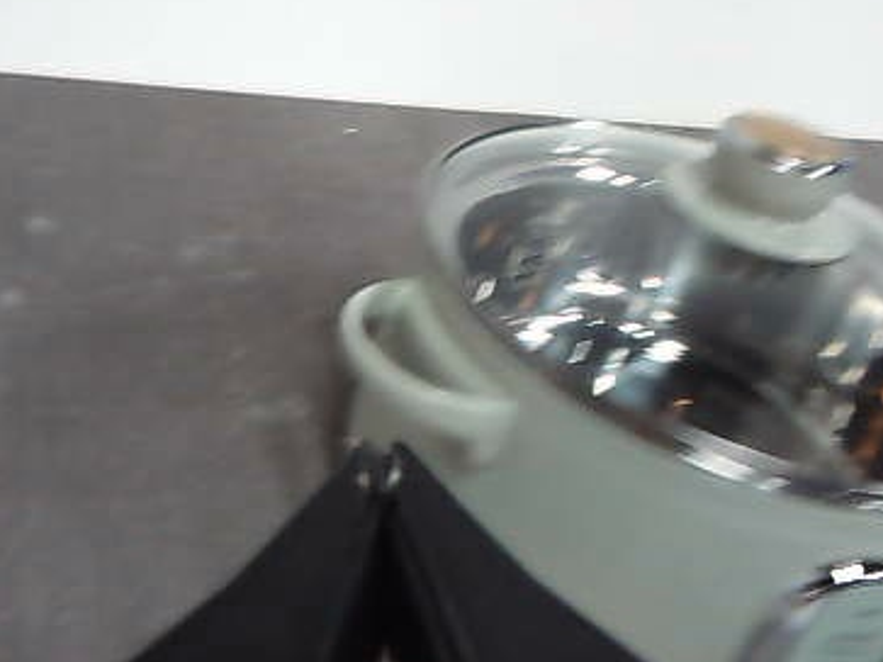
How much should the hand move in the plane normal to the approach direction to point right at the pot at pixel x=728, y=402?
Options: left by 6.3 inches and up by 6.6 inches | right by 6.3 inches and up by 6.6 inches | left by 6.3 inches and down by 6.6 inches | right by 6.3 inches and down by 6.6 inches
right by 6.3 inches and down by 6.6 inches
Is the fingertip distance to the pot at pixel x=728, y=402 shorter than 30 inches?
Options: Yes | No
Yes
